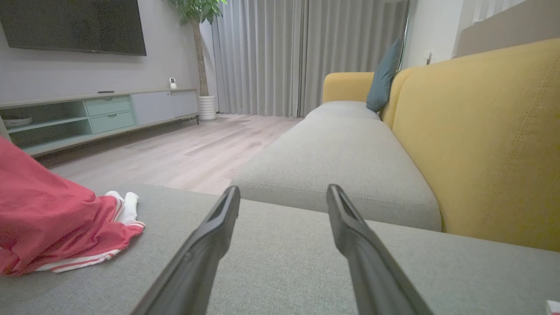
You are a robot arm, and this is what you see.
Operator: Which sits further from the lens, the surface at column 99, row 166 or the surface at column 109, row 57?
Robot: The surface at column 109, row 57
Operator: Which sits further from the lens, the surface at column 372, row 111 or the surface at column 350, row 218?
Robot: The surface at column 372, row 111
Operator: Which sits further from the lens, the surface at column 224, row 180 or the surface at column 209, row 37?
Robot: The surface at column 209, row 37
